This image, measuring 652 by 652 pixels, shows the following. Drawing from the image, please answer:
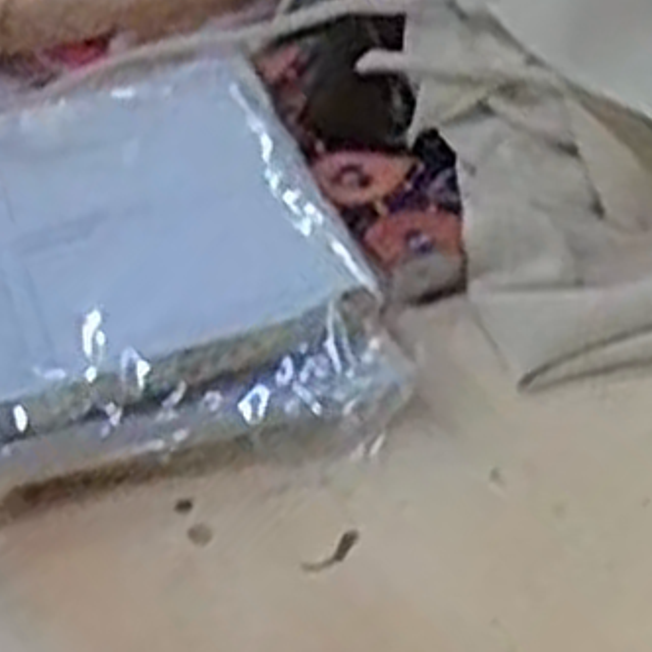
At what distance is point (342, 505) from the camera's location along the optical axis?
21.08 inches

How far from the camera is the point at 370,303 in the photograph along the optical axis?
0.571m

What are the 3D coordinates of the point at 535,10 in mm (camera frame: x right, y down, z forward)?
(84, -127, 633)

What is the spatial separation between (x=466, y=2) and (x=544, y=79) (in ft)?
0.154

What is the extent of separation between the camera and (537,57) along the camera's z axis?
627mm

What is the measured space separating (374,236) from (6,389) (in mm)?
163

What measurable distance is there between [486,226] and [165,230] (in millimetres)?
129

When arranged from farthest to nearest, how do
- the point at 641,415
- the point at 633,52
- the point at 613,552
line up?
the point at 633,52
the point at 641,415
the point at 613,552

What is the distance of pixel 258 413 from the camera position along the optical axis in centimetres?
54.8

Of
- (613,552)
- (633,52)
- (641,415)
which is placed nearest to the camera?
(613,552)

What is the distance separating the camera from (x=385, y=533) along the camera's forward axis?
20.62 inches

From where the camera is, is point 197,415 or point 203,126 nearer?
point 197,415

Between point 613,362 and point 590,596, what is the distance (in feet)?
0.387

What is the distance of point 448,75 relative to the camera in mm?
643

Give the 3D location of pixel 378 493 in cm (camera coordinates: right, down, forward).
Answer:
(1.8, 5.8, 53.7)

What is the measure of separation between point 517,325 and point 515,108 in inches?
3.68

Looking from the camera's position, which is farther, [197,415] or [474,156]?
[474,156]

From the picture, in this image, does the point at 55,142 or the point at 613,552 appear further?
the point at 55,142

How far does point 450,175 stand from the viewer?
64.0cm

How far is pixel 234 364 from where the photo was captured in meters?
0.548

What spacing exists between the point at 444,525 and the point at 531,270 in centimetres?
13.0

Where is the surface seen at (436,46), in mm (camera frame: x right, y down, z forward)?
(46, -115, 647)

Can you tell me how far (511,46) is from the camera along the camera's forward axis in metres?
0.633
